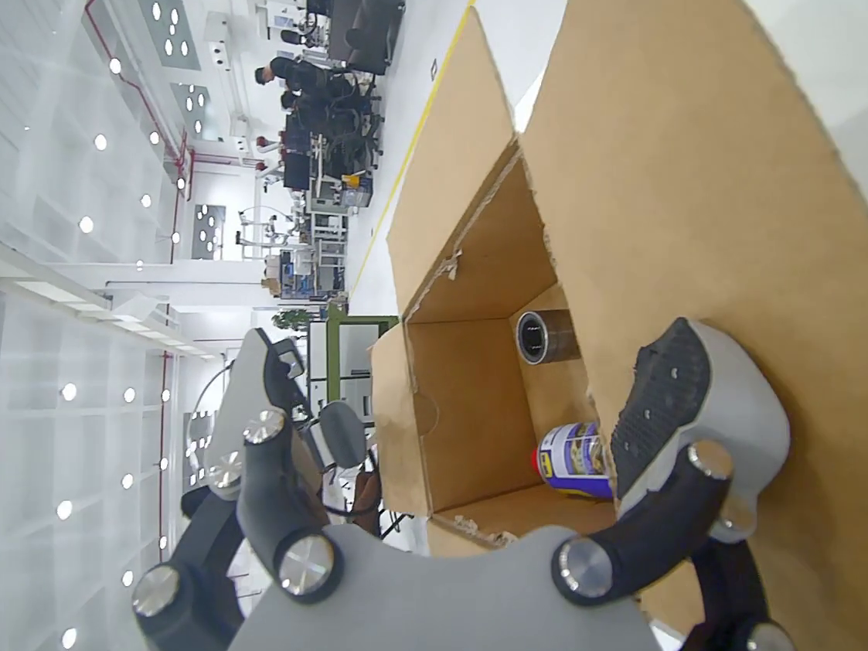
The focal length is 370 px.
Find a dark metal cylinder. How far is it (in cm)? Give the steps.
Position in the image: (543, 336)
Endpoints: (542, 310), (550, 364)
Span in pixels = sqrt((550 - 542)**2 + (364 - 310)**2) = 55 px
Actual span ~ 5.2 cm
Depth = focal length * actual span / span in pixels = 370 * 5.2 / 55 = 35.0 cm
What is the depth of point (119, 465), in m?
4.767
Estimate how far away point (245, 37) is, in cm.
454.3
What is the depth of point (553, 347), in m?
0.352
